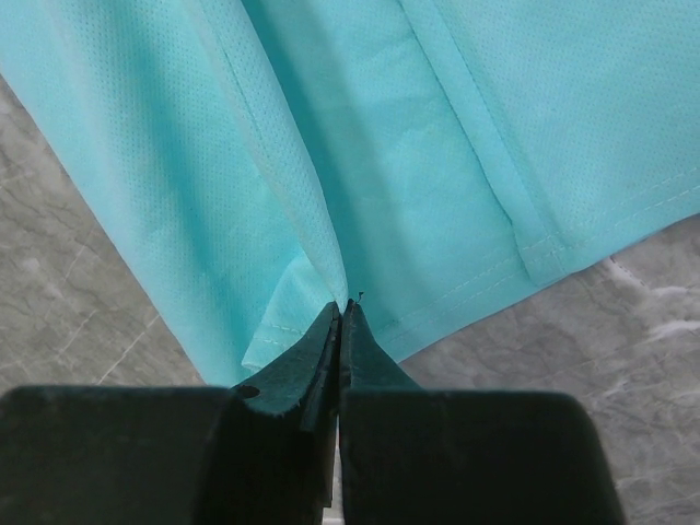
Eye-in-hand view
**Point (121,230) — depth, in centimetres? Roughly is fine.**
It's about 17 cm away.

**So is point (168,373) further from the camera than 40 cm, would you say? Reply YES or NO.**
NO

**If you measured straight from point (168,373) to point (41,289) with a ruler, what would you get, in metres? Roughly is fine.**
It's about 0.07 m.

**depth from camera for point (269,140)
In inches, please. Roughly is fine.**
Approximately 5 in.

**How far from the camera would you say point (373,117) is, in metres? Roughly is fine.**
Somewhere near 0.15 m.

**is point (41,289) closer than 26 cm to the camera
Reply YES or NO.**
YES

